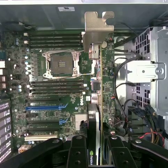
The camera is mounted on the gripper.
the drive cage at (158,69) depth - 297 mm
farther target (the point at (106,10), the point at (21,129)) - The point at (21,129)
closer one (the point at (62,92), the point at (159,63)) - The point at (159,63)
